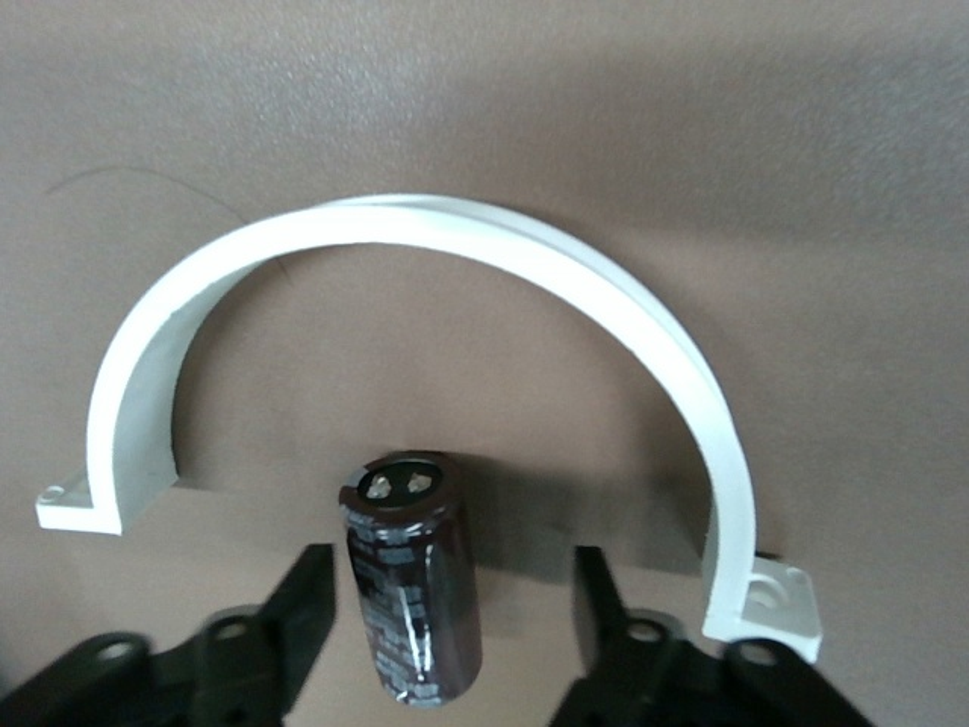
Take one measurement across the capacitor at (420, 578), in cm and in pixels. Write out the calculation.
Actual span ≈ 2.9 cm
Endpoints: (357, 587), (474, 571)
Span in pixels = sqrt((474 - 357)^2 + (587 - 571)^2) = 118 px
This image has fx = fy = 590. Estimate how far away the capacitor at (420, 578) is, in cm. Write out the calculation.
Distance from the camera = focal length * actual span / span in pixels = 590 * 2.9 / 118 = 14.5 cm
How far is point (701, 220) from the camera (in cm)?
12.2
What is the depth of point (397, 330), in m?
0.14
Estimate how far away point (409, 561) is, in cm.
13.4
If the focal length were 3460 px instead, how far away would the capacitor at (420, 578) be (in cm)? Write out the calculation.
Distance from the camera = focal length * actual span / span in pixels = 3460 * 2.9 / 118 = 85.0 cm
